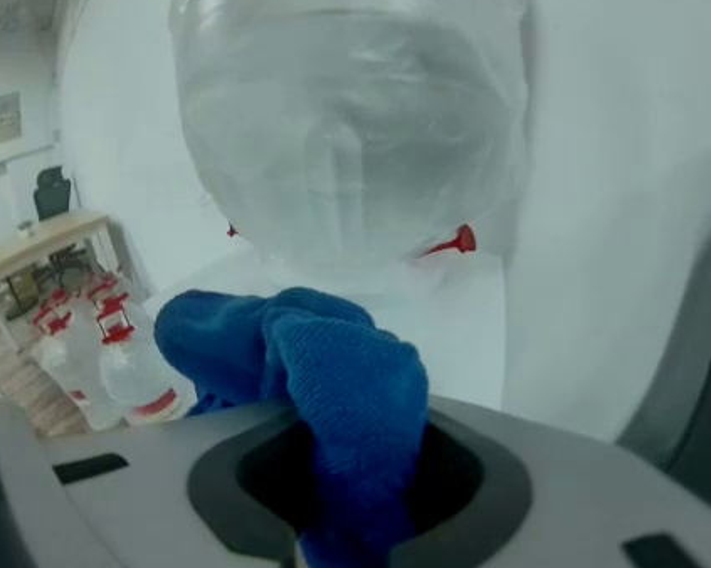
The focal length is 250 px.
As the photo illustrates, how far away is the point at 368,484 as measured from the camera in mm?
66

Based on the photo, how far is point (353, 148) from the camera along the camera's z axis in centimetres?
10.2

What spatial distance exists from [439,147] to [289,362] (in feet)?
0.369

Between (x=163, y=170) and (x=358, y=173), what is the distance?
2.421ft

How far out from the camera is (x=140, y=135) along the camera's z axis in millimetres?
571

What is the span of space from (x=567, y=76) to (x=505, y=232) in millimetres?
193

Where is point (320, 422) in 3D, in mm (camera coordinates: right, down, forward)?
(-11, 42, 72)

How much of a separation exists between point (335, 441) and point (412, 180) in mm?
116

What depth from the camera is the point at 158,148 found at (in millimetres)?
536

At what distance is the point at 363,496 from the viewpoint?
66 mm

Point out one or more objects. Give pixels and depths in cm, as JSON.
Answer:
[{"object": "blue cloth", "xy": [326, 382], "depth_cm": 7.3}]

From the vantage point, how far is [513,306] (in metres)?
0.308

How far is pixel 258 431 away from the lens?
6.9 cm

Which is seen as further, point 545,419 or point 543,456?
point 545,419

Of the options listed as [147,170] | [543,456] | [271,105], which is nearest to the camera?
[543,456]

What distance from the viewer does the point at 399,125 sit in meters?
0.097

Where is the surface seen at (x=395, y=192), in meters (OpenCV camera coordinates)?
(0.021, -0.047, 0.124)

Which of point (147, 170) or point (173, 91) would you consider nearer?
point (173, 91)
